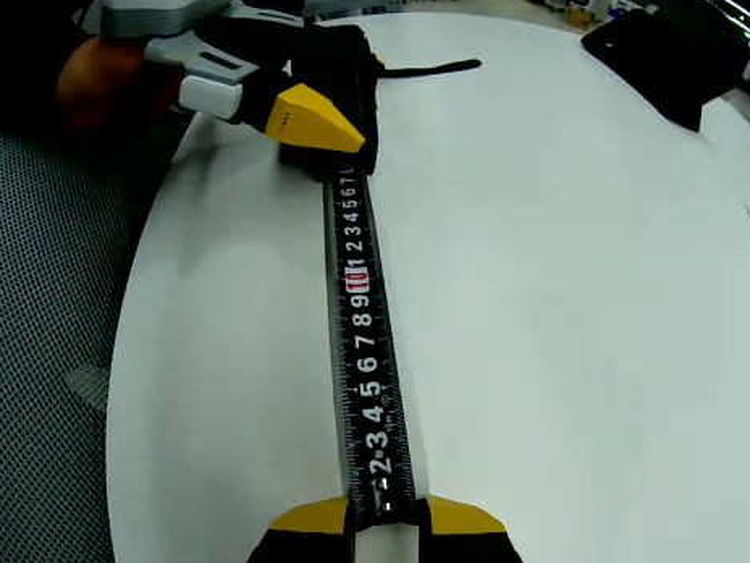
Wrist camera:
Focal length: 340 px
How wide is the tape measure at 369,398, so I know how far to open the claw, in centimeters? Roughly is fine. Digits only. 2
